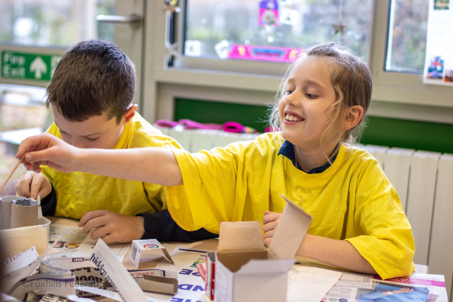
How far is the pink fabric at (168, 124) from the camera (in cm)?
185.8
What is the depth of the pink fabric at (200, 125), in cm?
184.2
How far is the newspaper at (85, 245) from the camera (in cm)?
96.1
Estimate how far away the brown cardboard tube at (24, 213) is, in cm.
90.0
